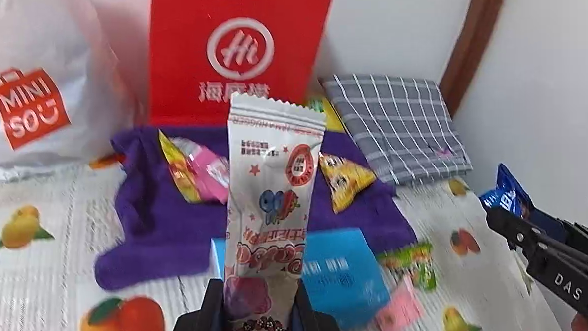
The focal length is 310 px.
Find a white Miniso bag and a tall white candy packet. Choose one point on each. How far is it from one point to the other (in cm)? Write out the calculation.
White Miniso bag: at (24, 61), depth ≈ 22.1 cm
Tall white candy packet: at (274, 138), depth ≈ 8.5 cm
Offset across the image ≈ 28.0 cm
Depth offset = 22.1 − 8.5 = 13.6 cm
Distance = √(offset across the image² + depth offset²) = √(28.0² + 13.6²) = 31.1 cm
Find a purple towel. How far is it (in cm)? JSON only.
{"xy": [170, 232], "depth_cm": 32.2}
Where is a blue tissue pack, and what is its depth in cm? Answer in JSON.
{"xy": [340, 275], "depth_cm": 25.8}
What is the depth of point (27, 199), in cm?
31.3
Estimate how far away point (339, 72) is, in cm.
54.4
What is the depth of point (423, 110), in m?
0.561
